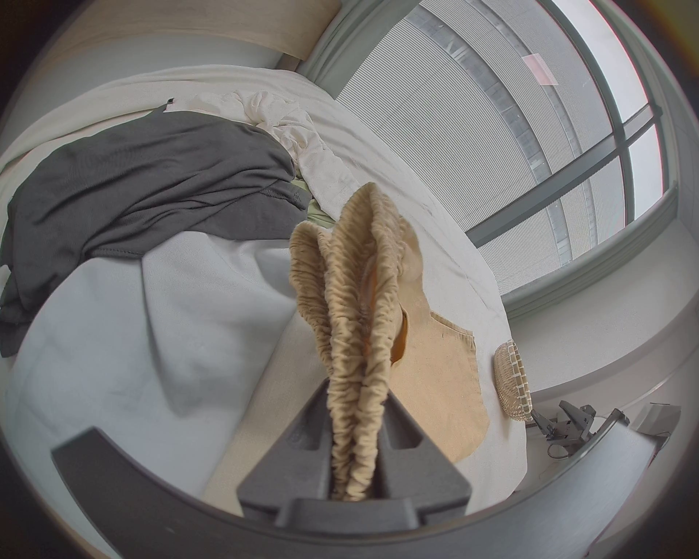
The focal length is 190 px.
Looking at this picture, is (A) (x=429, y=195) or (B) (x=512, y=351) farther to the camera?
(A) (x=429, y=195)

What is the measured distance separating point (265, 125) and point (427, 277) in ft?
1.332

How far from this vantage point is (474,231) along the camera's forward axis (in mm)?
1267

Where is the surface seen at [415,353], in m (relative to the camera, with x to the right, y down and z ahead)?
(0.089, 0.099, 0.233)

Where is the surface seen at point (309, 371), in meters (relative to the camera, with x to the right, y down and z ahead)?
(-0.036, 0.084, 0.162)

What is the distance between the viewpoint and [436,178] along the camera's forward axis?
1.076 m

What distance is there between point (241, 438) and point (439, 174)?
140.9 centimetres

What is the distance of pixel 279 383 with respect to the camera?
0.466 ft

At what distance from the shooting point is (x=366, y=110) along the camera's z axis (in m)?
0.849

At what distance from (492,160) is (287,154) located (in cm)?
136.1

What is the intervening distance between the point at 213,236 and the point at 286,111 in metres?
0.240

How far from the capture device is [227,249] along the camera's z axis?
0.140 metres

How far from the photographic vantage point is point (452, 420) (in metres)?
0.222

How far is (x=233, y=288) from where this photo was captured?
13.1 centimetres

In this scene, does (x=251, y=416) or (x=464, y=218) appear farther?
(x=464, y=218)

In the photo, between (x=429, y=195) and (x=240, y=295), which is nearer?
(x=240, y=295)

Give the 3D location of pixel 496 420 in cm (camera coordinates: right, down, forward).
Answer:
(38.4, 36.9, 33.9)

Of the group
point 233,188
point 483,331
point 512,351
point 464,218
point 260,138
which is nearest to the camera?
point 233,188

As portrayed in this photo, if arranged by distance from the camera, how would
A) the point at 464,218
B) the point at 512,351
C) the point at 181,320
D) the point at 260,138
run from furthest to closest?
1. the point at 464,218
2. the point at 512,351
3. the point at 260,138
4. the point at 181,320

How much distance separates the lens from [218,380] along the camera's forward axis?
10.4 cm

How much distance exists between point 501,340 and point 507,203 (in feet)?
3.434

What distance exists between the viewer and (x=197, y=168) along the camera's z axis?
4.65 inches

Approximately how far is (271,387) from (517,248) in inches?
69.03
